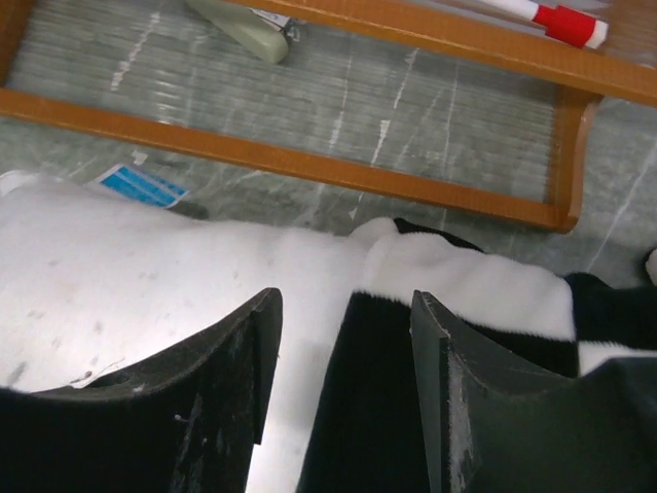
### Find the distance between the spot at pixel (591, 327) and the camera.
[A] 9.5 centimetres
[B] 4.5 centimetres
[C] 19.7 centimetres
C

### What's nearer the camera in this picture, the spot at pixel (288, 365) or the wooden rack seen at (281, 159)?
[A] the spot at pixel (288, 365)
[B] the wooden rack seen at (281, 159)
A

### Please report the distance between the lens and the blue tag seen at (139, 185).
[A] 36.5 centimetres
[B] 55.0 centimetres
A

